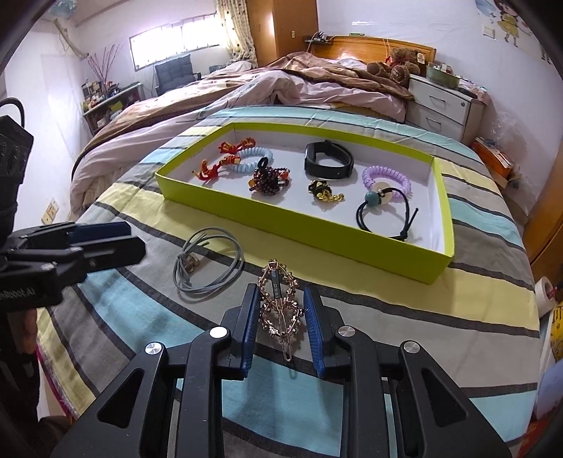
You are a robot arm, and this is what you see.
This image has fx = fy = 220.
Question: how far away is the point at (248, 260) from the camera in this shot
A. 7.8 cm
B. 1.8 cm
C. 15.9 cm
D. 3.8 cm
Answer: C

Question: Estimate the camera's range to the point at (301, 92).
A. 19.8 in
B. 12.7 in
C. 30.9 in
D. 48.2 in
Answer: C

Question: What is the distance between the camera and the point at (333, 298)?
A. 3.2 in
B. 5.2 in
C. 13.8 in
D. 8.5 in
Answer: B

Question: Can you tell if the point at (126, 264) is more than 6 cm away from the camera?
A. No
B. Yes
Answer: B

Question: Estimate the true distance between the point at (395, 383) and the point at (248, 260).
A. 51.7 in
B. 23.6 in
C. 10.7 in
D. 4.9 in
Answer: D

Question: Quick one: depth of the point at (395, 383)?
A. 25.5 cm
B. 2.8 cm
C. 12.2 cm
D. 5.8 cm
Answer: D

